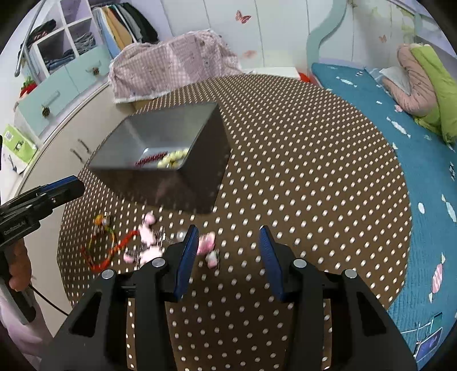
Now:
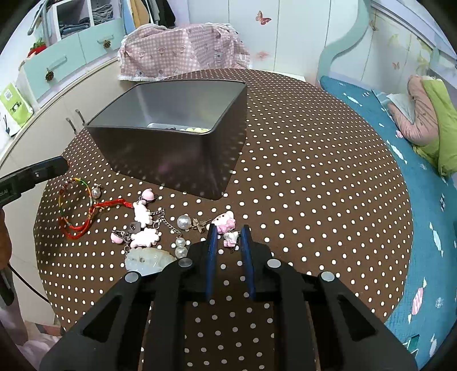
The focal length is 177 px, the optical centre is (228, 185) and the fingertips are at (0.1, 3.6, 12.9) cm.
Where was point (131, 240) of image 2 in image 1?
[140, 258]
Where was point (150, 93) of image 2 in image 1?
[139, 123]
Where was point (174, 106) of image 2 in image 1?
[161, 131]
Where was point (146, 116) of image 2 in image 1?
[139, 144]
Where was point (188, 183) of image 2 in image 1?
[182, 202]
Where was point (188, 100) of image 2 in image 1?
[171, 126]
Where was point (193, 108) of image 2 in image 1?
[176, 132]
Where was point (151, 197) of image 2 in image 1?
[152, 219]
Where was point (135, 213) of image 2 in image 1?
[141, 235]
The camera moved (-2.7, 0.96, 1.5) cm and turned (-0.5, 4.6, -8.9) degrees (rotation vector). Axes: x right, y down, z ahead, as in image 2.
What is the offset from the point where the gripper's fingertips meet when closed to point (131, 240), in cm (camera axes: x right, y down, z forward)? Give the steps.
Match in image 1: (140, 258)
Lens distortion: too large to triangulate
Depth by eye: about 12.7 cm
Right of the camera: about -8.1 cm
Down from the camera: about 4.6 cm
From the fingertips = (right, down, depth) - fingertips = (-8.1, 4.6, 12.7) - (0.1, 3.6, 12.9) = (-8.2, 1.0, -0.2) cm
Would the fingertips close on that exact spot? no
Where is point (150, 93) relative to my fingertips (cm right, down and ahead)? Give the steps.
Match in image 1: (139, 123)
Lens distortion: large, but it mostly cancels out here
With the camera's turn undone = (139, 123) rotated by (0.5, -4.6, 8.9) degrees = (132, 104)
Parallax in x = 132 - 150 = -18 px
Pixels from centre = 132 - 228 = -96 px
Depth = (focal length * move right - pixels from centre * move ahead) / parallax = (177 * (-2.7) - (-96) * 1.5) / (-18) = (-477.9 - (-144)) / (-18) = -333.9 / (-18) = 18.5 cm
Right of the camera: about -9.7 cm
Down from the camera: about -11.6 cm
From the fingertips = (right, down, depth) - fingertips = (-9.7, -11.6, 18.5) - (0.1, 3.6, 12.9) = (-9.8, -15.2, 5.6) cm
Would the fingertips close on that exact spot? no
